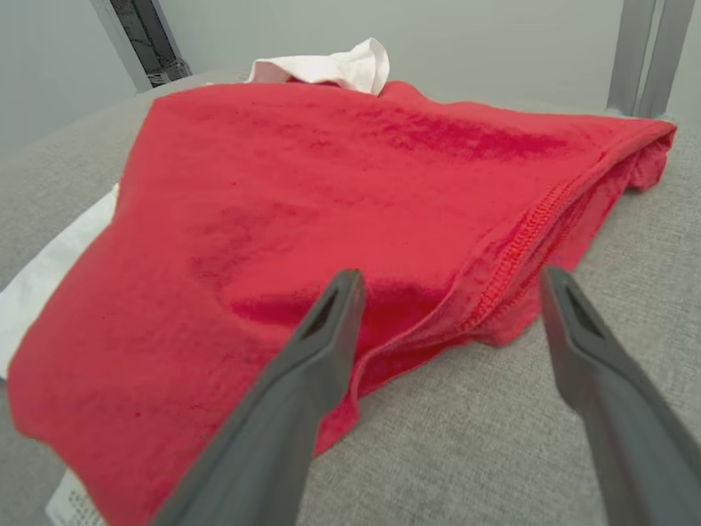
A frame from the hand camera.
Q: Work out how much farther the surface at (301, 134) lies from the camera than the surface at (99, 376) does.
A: 49 millimetres
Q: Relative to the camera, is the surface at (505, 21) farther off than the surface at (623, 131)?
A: yes
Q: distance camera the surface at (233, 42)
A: 951 millimetres
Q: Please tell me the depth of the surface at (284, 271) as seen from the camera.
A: 149 millimetres
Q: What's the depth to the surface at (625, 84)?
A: 518 millimetres
